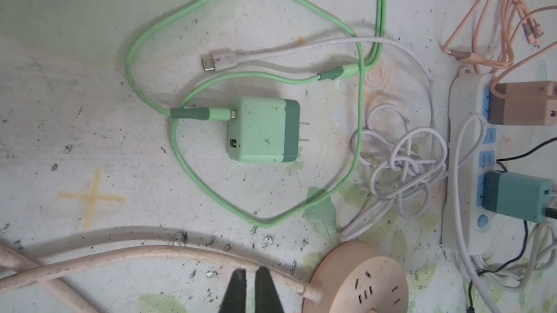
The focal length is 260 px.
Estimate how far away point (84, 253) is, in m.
0.153
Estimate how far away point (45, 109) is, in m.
0.141
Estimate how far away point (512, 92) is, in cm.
26.7
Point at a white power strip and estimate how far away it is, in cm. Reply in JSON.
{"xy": [468, 91], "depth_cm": 28.5}
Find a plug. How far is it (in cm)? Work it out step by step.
Position in the image: (265, 124)
Endpoints: (262, 162), (265, 98)
Size in pixels = √((265 - 262)² + (162 - 98)²) = 64 px
True size ≈ 4.0 cm
Distance = focal length × true size / size in pixels = 260 × 4.0 / 64 = 16.2 cm
